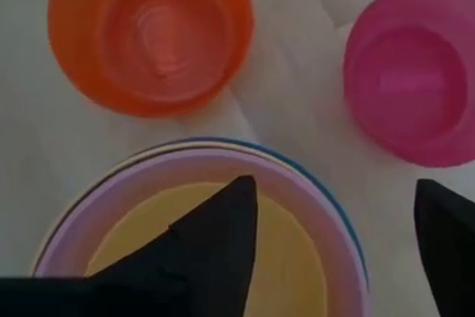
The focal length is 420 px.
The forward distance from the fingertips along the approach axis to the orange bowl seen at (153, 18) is 0.20 m.
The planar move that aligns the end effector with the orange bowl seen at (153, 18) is 0.11 m left and 0.02 m up.
